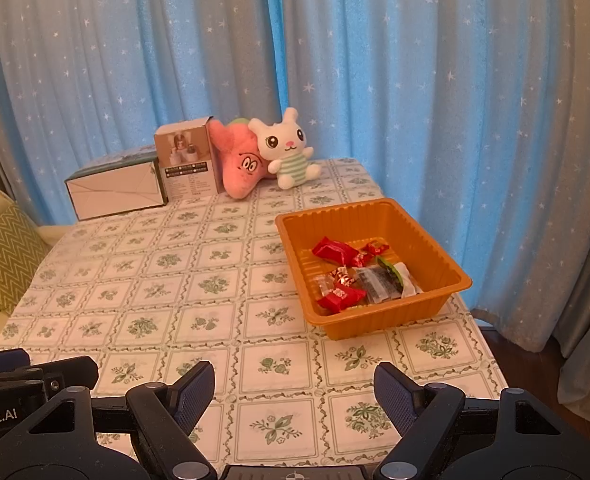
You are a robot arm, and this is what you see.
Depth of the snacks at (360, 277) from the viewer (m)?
Roughly 0.51 metres.
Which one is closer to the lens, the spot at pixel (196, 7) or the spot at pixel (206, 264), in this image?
The spot at pixel (206, 264) is the nearer one.
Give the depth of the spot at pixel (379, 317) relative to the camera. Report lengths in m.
Depth: 0.42 metres.
